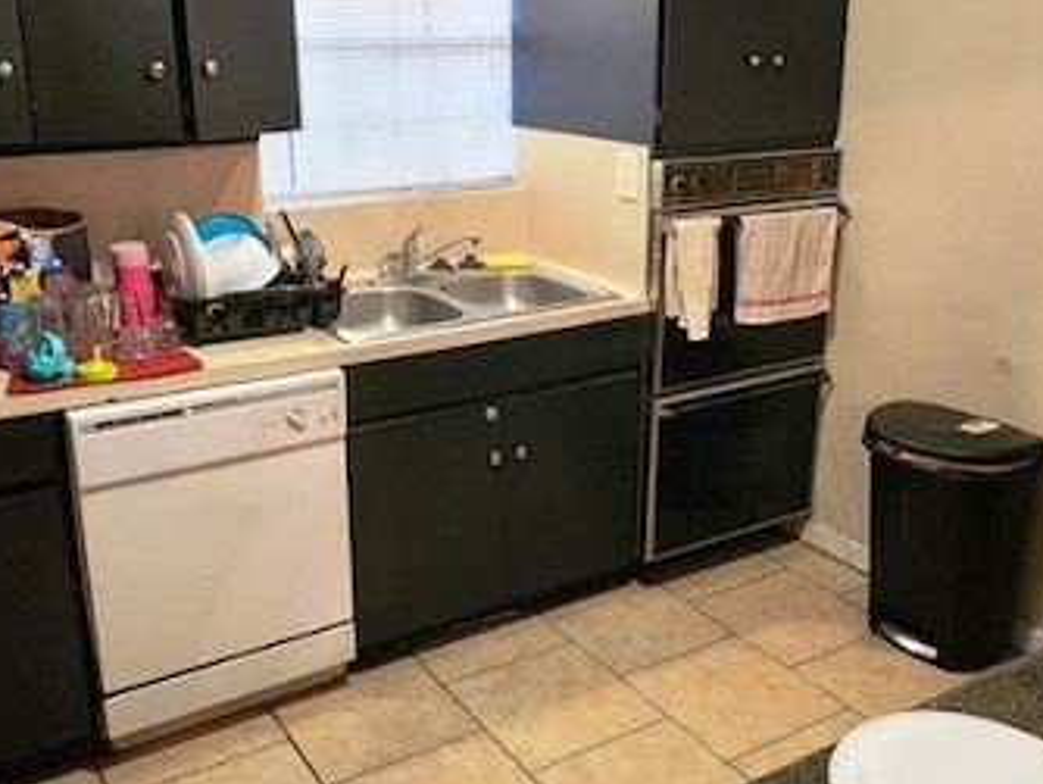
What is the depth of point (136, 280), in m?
2.52
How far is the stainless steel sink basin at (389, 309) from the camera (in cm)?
310.9
